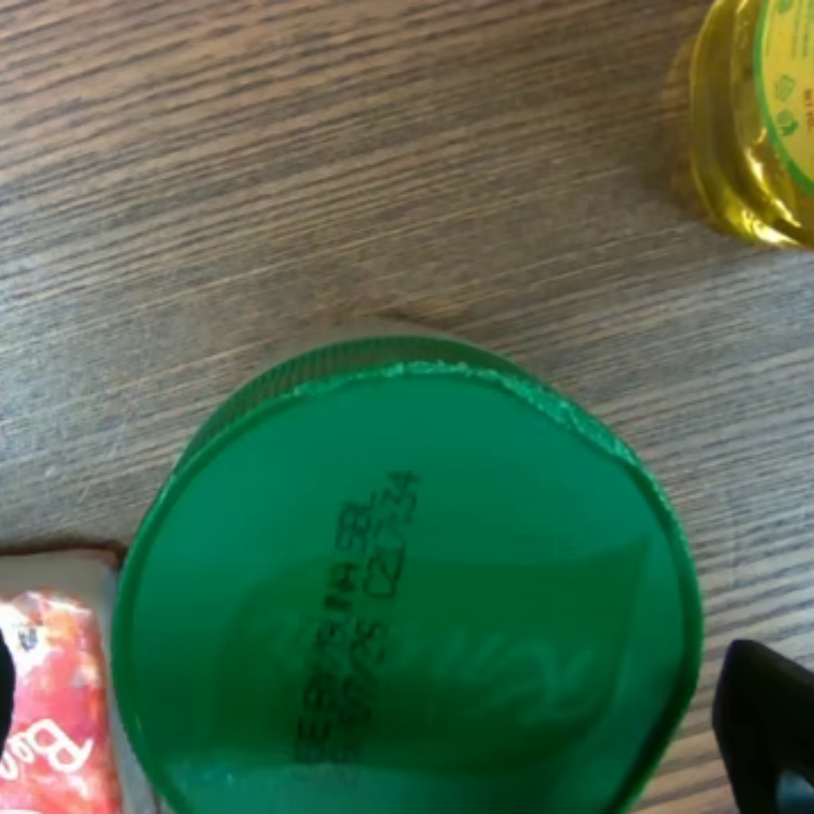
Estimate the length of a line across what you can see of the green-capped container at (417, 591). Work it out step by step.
True size ≈ 6.2 cm
Opposite edges: (123, 575), (695, 575)
Size in the image = 695 - 123 = 572 px
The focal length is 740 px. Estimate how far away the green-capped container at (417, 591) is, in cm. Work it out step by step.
Distance from the camera = focal length · true size / size in the image = 740 · 6.2 / 572 = 8.0 cm
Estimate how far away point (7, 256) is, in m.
0.153
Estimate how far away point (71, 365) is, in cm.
15.7
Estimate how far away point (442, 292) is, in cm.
15.7
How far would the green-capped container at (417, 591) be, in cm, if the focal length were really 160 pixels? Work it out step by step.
Distance from the camera = focal length · true size / size in the image = 160 · 6.2 / 572 = 1.7 cm
